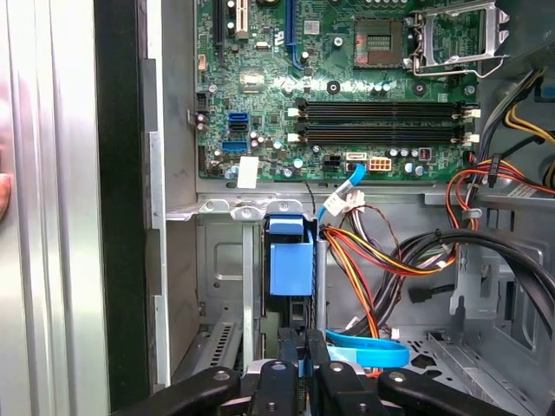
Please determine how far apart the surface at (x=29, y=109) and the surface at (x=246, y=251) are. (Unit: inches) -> Just about 11.5 in.
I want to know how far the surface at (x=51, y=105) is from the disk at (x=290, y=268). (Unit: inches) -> Estimated: 11.7 in.
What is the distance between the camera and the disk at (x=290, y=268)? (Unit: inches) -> I'd say 6.7 in.
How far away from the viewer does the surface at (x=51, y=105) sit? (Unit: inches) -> Somewhere near 12.7 in.
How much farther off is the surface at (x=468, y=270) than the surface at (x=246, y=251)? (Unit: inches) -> That's about 3.8 in.
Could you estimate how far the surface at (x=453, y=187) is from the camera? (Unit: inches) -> Depth: 12.2 in.
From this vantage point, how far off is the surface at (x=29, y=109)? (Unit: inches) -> I'd say 12.7 in.
